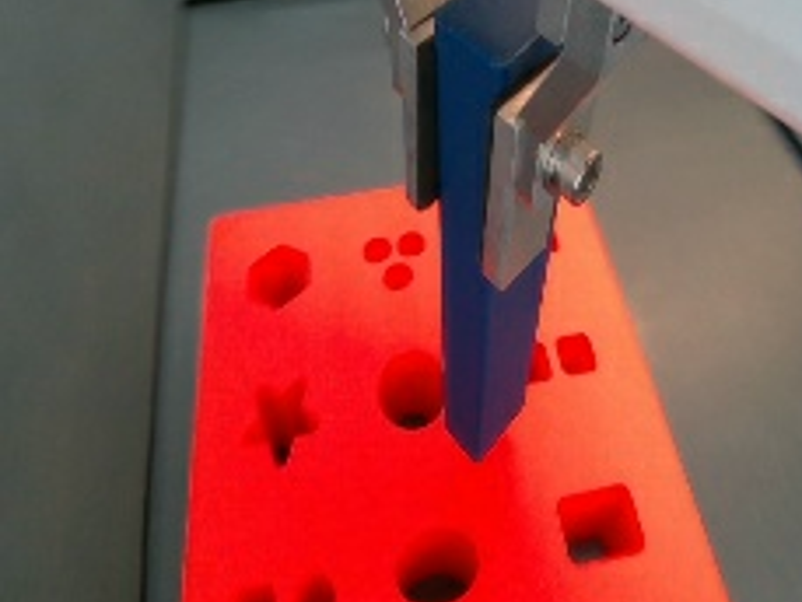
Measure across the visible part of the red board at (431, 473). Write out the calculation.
True size ≈ 23.0 cm
Opposite edges: (192, 487), (678, 459)
Size in the image = sqrt((678 - 192)^2 + (487 - 459)^2) = 487 px
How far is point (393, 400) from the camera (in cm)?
30.1
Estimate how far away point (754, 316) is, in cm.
36.5
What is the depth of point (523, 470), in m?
0.259
